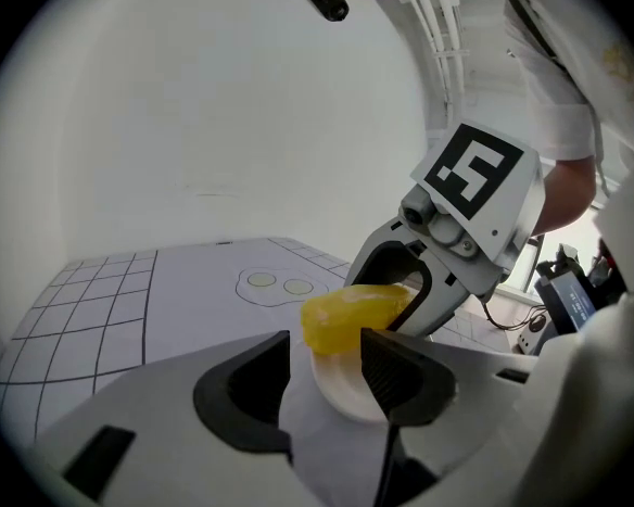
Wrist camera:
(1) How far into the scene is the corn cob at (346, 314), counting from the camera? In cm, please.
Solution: Looks like 11.4 centimetres.
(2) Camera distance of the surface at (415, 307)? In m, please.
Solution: Approximately 0.108 metres.
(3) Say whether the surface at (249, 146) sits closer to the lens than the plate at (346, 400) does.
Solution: no
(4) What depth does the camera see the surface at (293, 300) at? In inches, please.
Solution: It's roughly 8.5 inches from the lens.
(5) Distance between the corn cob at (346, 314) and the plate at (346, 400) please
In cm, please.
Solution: That's roughly 6.3 centimetres.
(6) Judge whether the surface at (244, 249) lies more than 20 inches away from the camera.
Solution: no
